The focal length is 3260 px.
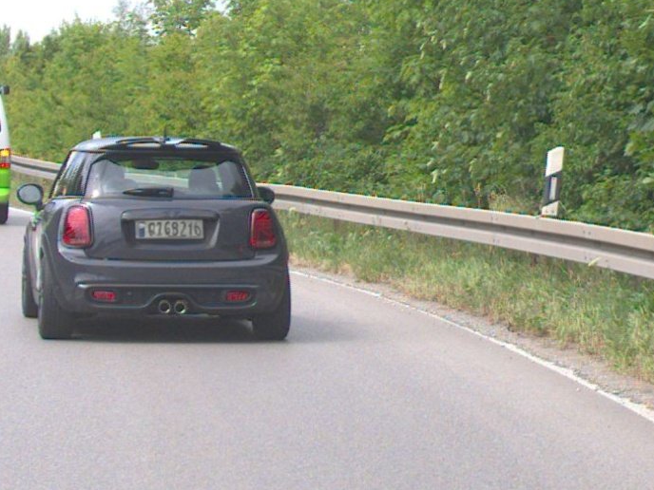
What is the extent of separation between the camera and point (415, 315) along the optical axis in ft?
82.7

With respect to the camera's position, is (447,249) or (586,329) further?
(447,249)

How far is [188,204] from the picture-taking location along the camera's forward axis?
71.5 feet

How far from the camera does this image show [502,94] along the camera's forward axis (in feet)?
133

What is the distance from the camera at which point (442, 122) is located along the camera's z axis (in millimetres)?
41016

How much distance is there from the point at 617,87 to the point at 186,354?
11581 mm

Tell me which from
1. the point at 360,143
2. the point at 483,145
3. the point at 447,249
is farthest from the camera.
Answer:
the point at 360,143

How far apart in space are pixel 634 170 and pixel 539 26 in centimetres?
620

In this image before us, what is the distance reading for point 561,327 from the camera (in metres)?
23.2

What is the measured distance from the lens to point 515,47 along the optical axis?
34915 mm

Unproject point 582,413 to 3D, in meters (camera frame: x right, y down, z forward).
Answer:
(1.32, 0.87, 16.85)

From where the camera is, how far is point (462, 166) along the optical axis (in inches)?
1451

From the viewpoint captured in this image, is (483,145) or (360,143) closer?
(483,145)

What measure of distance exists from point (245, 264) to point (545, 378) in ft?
10.6

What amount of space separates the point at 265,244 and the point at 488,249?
10.1 m

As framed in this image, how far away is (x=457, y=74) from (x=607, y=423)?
2605 centimetres

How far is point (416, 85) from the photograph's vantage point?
44609mm

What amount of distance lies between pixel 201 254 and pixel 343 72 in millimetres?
25629

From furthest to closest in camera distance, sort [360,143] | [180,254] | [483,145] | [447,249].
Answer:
[360,143] > [483,145] > [447,249] > [180,254]

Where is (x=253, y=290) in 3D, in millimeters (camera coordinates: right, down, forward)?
(-494, 302, 21731)

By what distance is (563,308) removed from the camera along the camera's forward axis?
2403 centimetres

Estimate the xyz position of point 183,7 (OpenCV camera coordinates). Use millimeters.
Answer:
(-2742, -4551, 62559)

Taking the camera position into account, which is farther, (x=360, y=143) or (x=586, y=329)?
(x=360, y=143)
